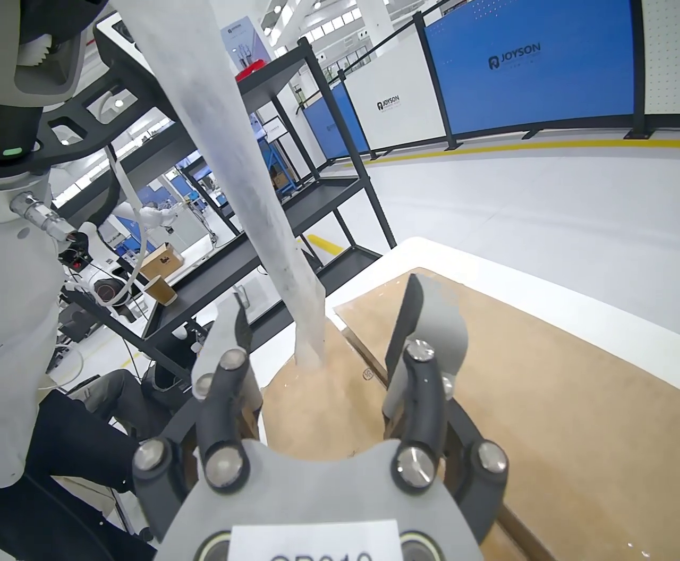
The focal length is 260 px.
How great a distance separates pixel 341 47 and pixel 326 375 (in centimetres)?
583.8

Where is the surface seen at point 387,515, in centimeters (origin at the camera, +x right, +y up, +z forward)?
(1.1, -4.7, 5.0)

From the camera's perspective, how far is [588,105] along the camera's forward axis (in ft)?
5.138

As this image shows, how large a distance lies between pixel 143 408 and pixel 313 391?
150.6 centimetres

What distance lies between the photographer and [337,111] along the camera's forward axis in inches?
26.54

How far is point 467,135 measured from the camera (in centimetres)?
257.2

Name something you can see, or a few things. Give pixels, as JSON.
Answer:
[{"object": "long translucent white strip", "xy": [239, 175]}]

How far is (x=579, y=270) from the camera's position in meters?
1.008

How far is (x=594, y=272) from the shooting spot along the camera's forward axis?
0.967 m

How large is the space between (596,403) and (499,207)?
70.67 inches

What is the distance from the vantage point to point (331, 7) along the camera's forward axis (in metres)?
3.982

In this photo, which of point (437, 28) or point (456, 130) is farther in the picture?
point (456, 130)

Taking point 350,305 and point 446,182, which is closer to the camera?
point 350,305

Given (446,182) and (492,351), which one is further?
(446,182)

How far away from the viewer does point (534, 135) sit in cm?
211.4

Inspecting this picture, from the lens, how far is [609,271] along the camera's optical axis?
932 mm

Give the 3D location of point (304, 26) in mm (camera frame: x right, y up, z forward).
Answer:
(-460, 4439, 4117)

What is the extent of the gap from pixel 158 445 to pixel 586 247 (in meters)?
1.550
